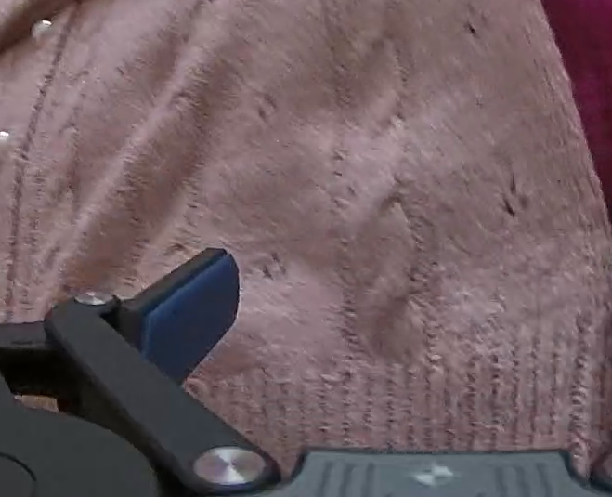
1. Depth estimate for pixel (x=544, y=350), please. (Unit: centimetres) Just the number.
15
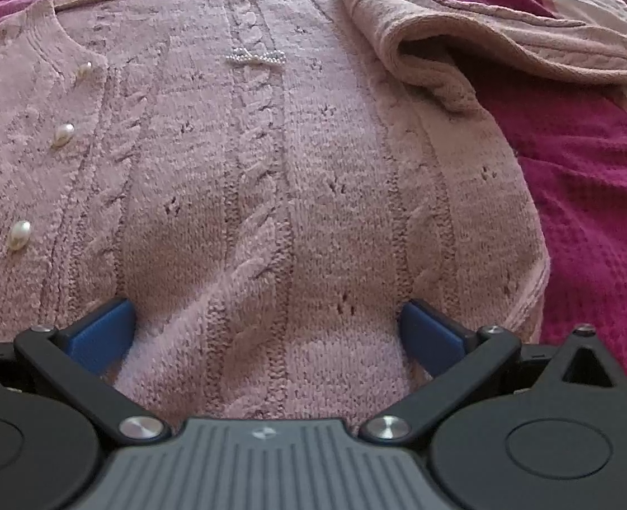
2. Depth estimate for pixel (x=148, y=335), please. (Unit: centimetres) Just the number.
14
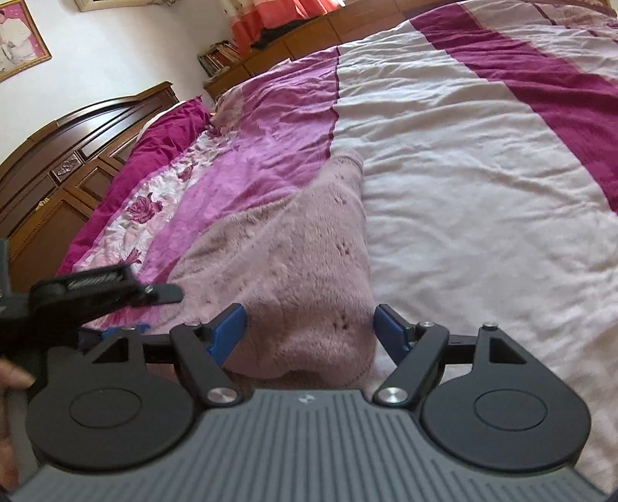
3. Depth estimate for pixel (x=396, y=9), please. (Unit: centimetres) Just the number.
157
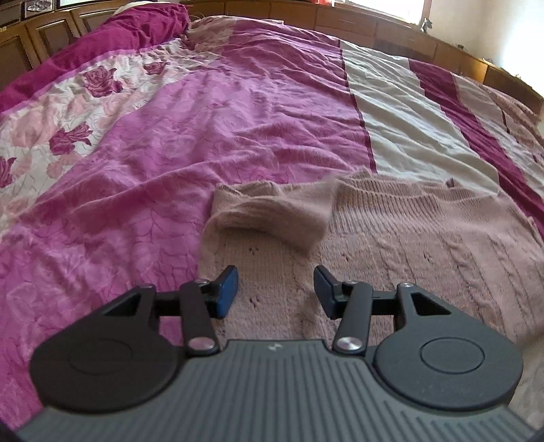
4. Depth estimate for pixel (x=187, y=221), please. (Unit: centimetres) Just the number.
22
